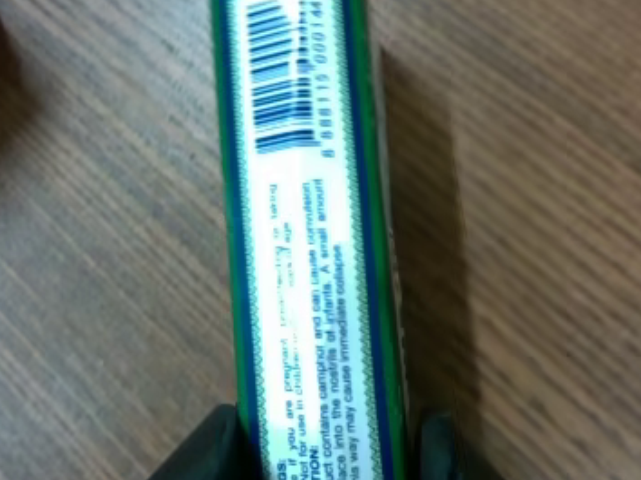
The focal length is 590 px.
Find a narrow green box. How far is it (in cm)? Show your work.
Location: (301, 111)
Opposite edges: (230, 252), (389, 241)
Size in the image = √((389 - 230)² + (252 - 241)²) = 159 px
Real size ≈ 2.3 cm
Depth = focal length · real size / size in the image = 590 · 2.3 / 159 = 8.5 cm
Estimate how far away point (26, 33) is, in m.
0.14
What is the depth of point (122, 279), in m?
0.13
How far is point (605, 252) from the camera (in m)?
0.11
